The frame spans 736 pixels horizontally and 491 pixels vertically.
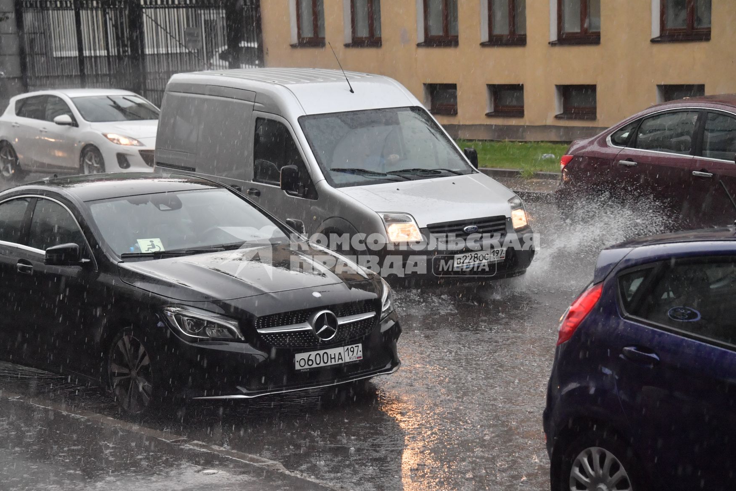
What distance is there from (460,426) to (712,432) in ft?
8.58

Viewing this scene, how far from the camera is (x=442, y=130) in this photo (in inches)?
445

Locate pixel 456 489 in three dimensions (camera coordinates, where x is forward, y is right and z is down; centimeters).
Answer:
(563, 45, 124)

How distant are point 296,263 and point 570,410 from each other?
9.95 ft

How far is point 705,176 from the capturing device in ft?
33.5

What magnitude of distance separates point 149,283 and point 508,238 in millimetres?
3905

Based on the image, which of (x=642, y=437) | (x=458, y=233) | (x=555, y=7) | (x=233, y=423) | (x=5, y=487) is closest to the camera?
(x=642, y=437)

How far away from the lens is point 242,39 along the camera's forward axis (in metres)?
29.9

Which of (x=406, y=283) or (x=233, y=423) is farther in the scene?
(x=406, y=283)

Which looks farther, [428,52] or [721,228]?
[428,52]

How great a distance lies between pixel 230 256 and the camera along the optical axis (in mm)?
7430

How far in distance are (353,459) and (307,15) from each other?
23229 millimetres

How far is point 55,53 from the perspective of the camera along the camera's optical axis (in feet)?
104

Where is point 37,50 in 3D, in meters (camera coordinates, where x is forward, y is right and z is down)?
(31.91, -9.44, -5.58)

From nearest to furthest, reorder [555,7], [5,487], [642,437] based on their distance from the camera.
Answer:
[642,437]
[5,487]
[555,7]

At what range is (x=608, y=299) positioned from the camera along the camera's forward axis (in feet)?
15.6

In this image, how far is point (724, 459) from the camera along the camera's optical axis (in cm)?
412

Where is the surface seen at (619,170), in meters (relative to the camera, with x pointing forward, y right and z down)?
(11.13, 2.52, -0.75)

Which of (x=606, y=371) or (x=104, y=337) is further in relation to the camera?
(x=104, y=337)

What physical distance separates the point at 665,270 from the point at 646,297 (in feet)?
0.45

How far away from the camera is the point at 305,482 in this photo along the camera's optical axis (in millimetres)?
5392

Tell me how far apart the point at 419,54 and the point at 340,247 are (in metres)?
16.0

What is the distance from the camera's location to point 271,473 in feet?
18.1
